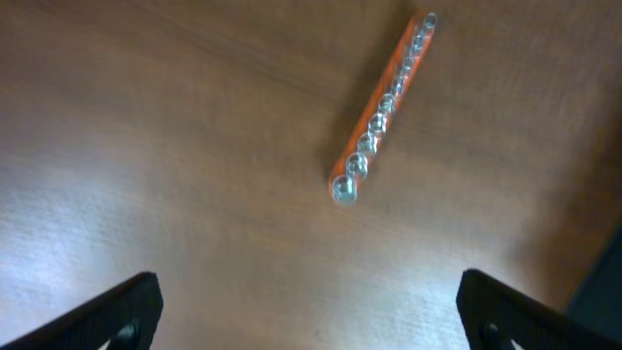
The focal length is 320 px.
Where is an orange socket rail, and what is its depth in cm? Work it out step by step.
Position in the image: (348, 174)
Endpoints: (369, 100), (394, 112)
Span in pixels = sqrt((394 - 369)^2 + (112 - 100)^2) = 28 px
Real span: about 1.8 cm
Distance from the camera = focal length * real span / span in pixels = 320 * 1.8 / 28 = 20.6 cm
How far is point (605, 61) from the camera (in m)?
0.208
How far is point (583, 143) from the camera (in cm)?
22.1
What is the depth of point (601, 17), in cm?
20.1
